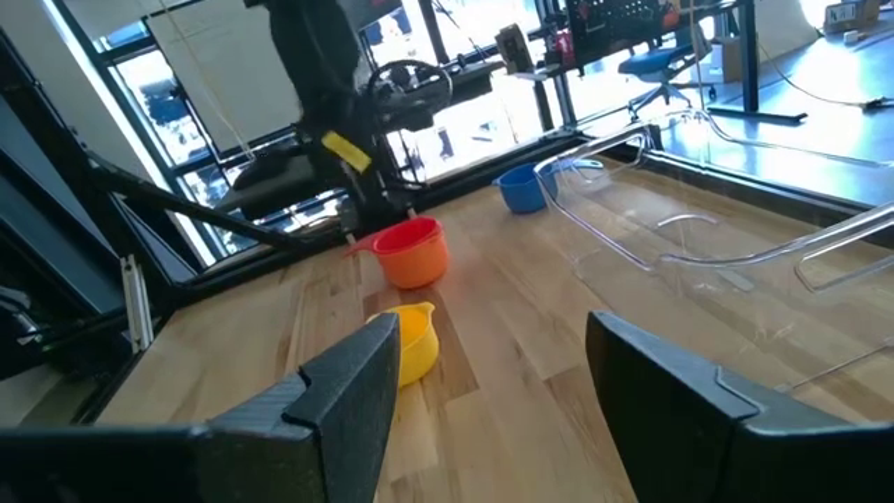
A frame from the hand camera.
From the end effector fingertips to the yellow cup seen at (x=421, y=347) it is 10.5 in.
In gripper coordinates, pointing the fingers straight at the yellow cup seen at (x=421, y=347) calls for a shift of 1.5 in left and 5.7 in down.
